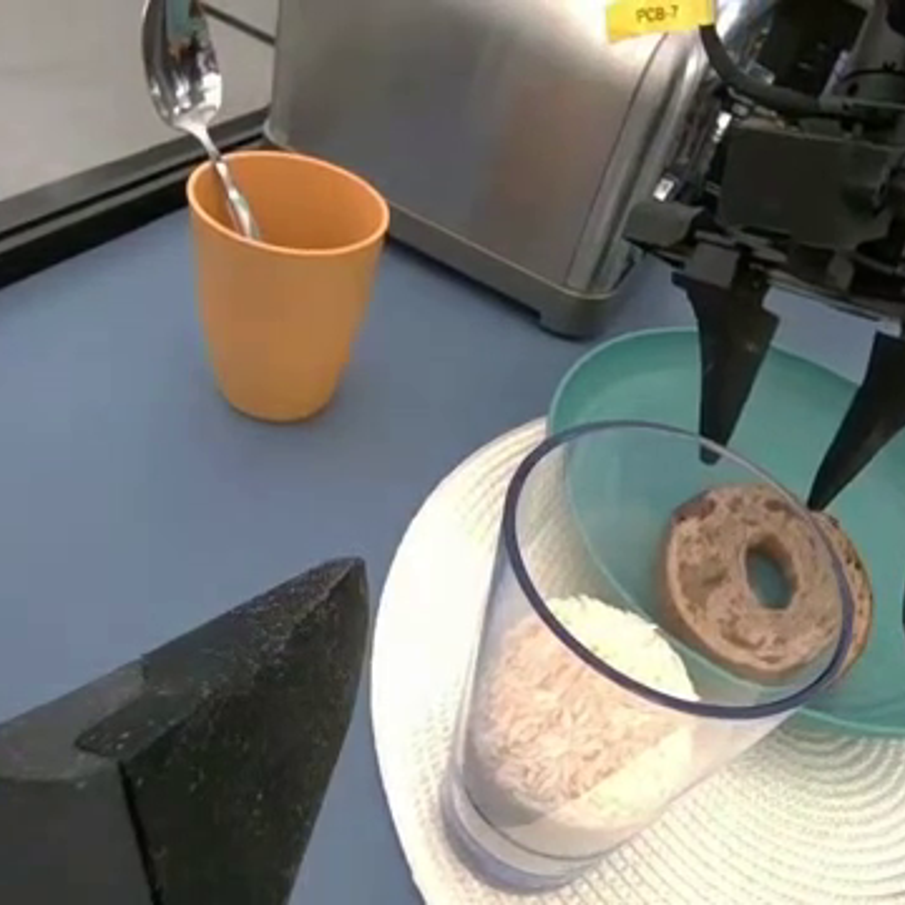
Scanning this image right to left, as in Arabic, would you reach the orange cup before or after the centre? after
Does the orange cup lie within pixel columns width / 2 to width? no
